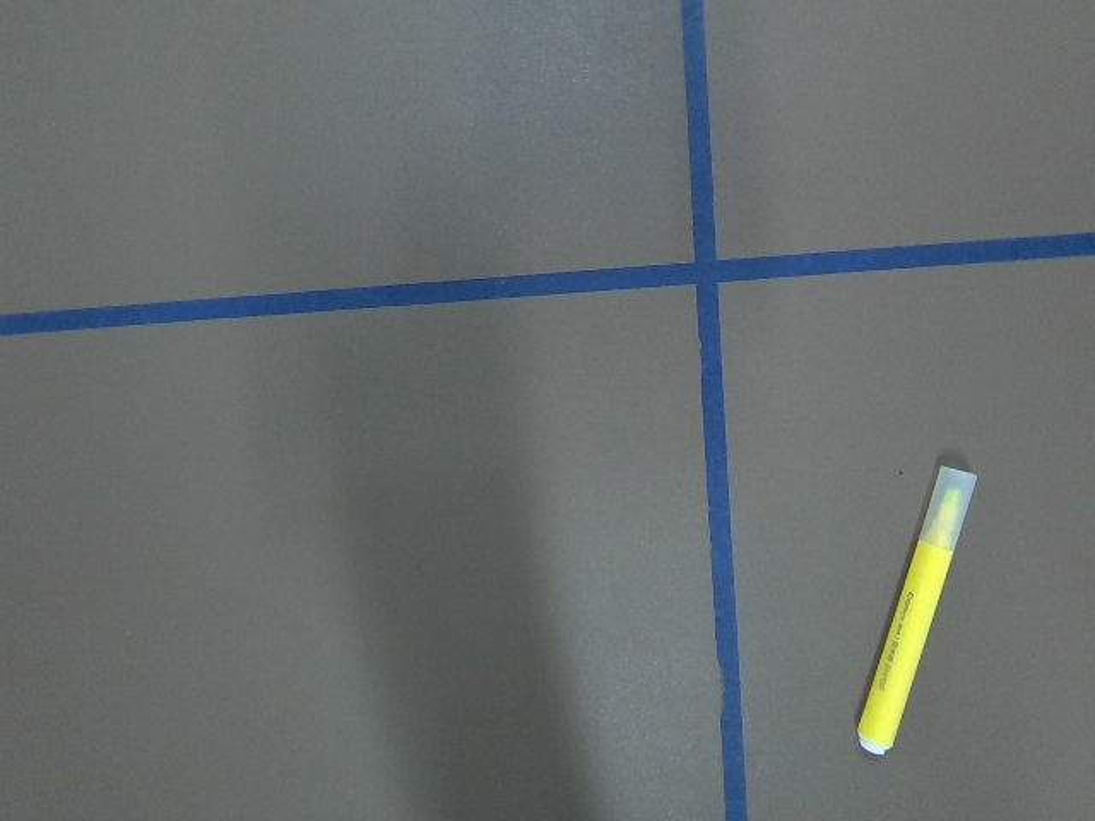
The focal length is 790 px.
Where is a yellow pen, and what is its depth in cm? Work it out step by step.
Location: (948, 505)
Edge pixels: (870, 752), (958, 471)
Span in the image = sqrt((958 - 870)^2 + (752 - 471)^2) = 294 px
Physical span: about 13.2 cm
Distance = focal length * physical span / span in the image = 790 * 13.2 / 294 = 35.5 cm
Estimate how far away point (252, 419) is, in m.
0.382
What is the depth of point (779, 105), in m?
0.358
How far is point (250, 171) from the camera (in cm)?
37.7
